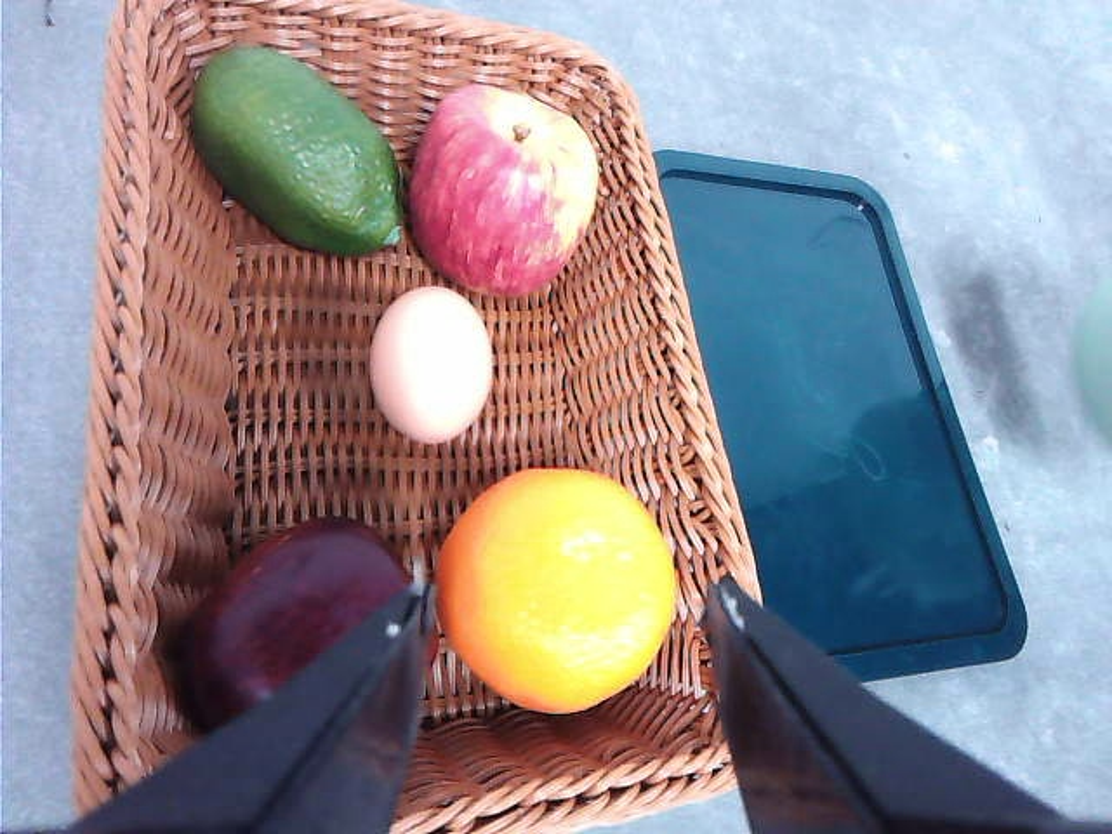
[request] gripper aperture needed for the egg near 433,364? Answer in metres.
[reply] 0.043 metres
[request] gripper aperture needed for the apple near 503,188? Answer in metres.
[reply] 0.067 metres
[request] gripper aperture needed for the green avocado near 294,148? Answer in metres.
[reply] 0.055 metres
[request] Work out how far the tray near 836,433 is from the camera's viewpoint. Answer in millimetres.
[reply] 387 millimetres
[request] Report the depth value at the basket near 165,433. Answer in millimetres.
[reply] 232 millimetres
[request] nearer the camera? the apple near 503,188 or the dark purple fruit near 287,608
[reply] The dark purple fruit
